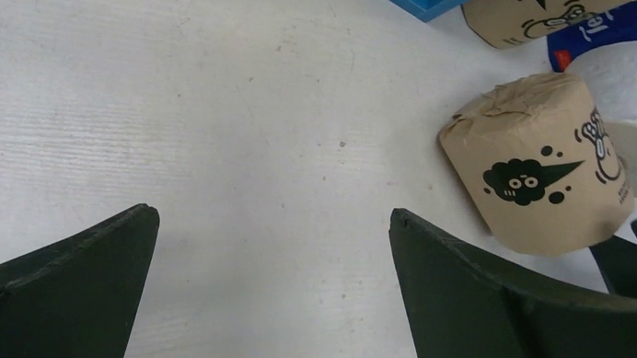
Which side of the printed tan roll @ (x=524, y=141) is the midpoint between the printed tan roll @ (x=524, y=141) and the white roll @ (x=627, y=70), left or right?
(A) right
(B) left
A
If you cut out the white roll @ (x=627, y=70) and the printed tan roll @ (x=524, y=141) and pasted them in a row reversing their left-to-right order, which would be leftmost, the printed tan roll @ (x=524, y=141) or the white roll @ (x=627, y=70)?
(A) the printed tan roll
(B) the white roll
B
